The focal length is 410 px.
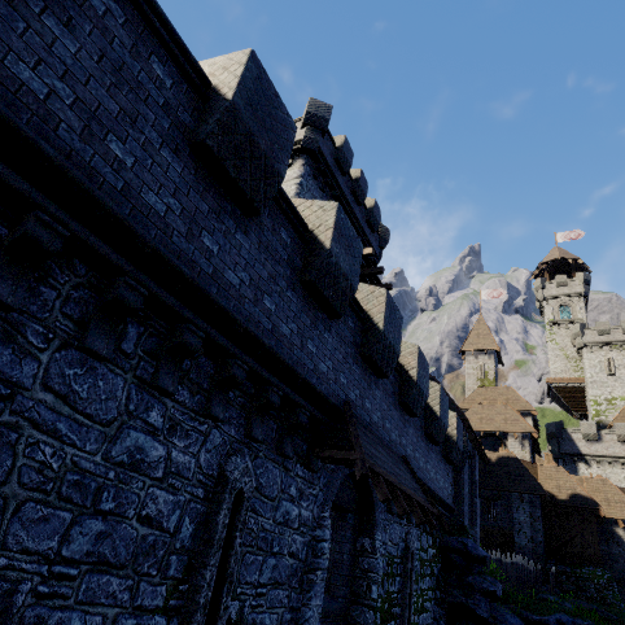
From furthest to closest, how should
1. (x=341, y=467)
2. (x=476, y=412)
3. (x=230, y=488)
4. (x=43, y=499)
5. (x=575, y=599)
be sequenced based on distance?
(x=476, y=412), (x=575, y=599), (x=341, y=467), (x=230, y=488), (x=43, y=499)

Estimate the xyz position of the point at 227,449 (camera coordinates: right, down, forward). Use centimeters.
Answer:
(-124, 199, 584)

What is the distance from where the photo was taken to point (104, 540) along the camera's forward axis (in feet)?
13.2

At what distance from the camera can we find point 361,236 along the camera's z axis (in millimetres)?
27069

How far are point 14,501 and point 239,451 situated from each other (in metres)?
3.09

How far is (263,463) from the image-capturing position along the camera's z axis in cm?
659

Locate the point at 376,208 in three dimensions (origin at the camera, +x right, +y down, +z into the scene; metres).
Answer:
(4.17, -6.88, 28.40)

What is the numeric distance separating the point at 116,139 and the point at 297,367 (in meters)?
4.24

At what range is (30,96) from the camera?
3.51m

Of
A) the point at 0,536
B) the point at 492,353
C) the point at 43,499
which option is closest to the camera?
the point at 0,536

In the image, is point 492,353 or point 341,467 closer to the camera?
point 341,467

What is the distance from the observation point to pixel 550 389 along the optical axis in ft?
195

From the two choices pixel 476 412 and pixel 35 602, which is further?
pixel 476 412

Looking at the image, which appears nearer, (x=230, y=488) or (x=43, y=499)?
(x=43, y=499)

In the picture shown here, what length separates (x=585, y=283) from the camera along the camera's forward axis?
63.4 metres

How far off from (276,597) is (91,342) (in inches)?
208

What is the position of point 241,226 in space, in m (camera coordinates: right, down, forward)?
(-1.05, -1.25, 6.07)

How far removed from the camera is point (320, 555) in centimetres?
759

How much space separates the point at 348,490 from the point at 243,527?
4.86 meters

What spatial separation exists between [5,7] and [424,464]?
564 inches

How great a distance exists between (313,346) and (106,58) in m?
5.14

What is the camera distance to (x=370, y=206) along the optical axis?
28081 mm

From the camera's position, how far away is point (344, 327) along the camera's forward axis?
902 cm
